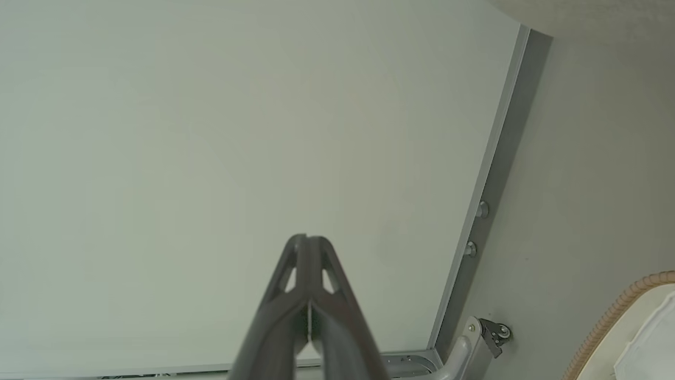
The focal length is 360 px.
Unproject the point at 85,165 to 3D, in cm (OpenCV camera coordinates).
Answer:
(-43.3, -4.4, 57.5)

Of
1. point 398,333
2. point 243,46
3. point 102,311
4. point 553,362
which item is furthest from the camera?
point 398,333

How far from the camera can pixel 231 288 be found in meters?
0.746

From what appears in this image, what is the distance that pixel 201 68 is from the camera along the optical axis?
56.2cm

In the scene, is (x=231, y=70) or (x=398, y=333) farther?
(x=398, y=333)

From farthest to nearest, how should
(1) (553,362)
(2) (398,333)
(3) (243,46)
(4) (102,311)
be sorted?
1. (2) (398,333)
2. (4) (102,311)
3. (1) (553,362)
4. (3) (243,46)

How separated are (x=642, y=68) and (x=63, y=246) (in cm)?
96.4

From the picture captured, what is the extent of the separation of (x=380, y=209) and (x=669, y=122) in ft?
1.406

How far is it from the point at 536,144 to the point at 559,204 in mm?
121

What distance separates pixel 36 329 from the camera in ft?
2.270

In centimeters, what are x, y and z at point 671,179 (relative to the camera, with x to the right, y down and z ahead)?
(40.4, -1.2, 46.8)

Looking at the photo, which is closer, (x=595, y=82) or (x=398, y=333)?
(x=595, y=82)

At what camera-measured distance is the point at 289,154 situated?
649 millimetres

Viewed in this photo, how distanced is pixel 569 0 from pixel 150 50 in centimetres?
52.9

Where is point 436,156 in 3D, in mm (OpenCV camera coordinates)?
(182, -60, 703)

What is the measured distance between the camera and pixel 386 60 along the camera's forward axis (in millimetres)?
611

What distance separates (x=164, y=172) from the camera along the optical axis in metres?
0.612

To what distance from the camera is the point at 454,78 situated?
0.643m

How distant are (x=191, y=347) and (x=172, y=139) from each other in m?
0.506

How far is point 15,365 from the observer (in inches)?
28.41

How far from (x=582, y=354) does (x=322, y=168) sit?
0.455 m

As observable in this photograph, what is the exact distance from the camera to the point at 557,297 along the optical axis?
2.093 ft

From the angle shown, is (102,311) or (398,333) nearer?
(102,311)
